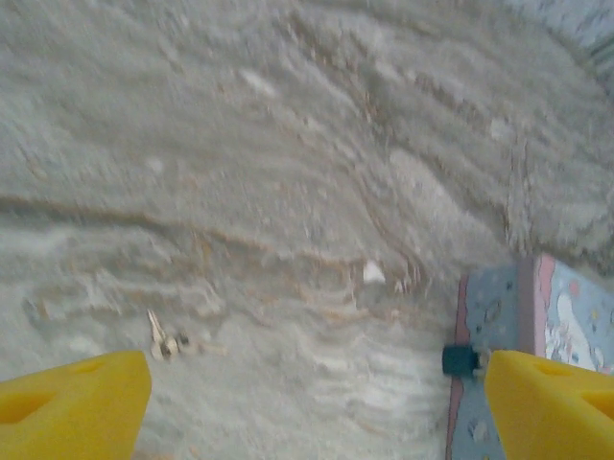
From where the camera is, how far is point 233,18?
0.314 metres

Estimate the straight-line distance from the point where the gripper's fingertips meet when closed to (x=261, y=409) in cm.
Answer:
16.1

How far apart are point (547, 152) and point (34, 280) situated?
571mm

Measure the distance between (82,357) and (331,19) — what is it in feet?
1.175

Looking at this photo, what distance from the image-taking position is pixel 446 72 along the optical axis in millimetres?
443

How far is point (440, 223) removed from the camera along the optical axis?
0.359 meters

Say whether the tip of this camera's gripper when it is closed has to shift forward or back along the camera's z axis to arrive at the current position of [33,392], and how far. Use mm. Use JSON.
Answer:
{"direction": "back", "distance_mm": 23}

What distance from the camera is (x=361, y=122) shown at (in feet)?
1.146

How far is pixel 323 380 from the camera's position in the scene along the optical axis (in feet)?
0.841

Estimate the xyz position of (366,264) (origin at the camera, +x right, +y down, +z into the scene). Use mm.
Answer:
(44, 28, 303)

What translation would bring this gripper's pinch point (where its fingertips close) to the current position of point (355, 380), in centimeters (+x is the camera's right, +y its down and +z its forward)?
(3.0, 7.2, 17.4)

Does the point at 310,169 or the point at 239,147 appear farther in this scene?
the point at 310,169

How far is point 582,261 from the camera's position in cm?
46.3

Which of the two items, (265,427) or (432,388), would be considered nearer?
(265,427)

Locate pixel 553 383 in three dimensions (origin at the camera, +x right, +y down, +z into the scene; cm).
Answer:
(4.6, 2.9, 7.1)

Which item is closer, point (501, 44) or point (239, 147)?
point (239, 147)

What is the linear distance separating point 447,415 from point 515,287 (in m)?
0.114

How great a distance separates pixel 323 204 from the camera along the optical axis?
0.987 feet

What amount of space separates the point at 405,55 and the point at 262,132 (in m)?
0.221

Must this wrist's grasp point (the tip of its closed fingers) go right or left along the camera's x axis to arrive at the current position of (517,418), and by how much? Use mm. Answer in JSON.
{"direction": "right", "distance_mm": 43}

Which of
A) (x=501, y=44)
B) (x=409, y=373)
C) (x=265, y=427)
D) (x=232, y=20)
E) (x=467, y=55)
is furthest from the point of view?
(x=501, y=44)

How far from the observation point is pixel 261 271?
0.259m

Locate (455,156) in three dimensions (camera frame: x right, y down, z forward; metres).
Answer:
(0.153, -0.079, 0.401)

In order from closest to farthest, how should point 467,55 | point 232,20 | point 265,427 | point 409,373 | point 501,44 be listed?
1. point 265,427
2. point 409,373
3. point 232,20
4. point 467,55
5. point 501,44

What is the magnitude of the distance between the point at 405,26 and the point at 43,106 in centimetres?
37.7

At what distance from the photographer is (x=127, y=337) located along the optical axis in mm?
209

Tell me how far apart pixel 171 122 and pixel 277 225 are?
10.3 cm
